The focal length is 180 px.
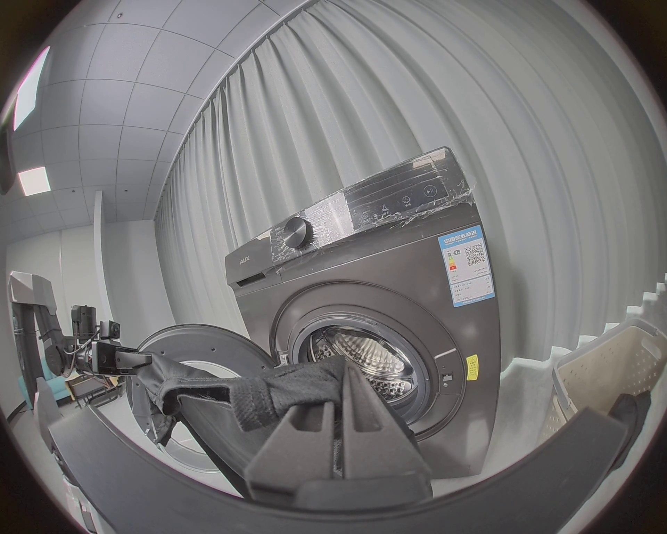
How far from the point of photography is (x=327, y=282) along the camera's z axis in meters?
0.333

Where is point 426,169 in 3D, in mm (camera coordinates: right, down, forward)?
(138, -144, 230)

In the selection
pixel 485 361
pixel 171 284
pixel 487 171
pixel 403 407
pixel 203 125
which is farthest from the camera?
pixel 171 284

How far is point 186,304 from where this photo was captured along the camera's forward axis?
2137 mm

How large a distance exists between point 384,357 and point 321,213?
56.6 cm

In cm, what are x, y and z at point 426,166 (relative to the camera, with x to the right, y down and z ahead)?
(13.8, -15.0, 23.0)

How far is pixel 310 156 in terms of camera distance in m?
0.841

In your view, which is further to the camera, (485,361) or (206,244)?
(206,244)

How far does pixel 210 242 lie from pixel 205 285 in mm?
514

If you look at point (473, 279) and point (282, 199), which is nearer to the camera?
point (473, 279)

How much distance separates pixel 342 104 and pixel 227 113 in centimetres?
125.5

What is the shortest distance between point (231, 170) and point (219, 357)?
54.44 inches

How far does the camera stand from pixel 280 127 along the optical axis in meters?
0.955

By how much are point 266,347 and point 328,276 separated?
295 mm

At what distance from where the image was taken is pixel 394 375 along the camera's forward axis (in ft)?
1.939

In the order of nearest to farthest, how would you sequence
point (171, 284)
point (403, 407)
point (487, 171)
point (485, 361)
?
point (485, 361), point (403, 407), point (487, 171), point (171, 284)

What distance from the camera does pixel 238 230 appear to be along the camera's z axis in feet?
3.893

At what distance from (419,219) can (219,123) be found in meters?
2.054

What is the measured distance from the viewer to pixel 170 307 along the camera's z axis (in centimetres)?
270.3

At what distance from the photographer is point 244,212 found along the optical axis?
1.171 m

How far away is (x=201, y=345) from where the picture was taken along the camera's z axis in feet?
1.108

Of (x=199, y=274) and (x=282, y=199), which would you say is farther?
(x=199, y=274)

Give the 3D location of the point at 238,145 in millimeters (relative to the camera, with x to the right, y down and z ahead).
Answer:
(-736, -938, 1124)
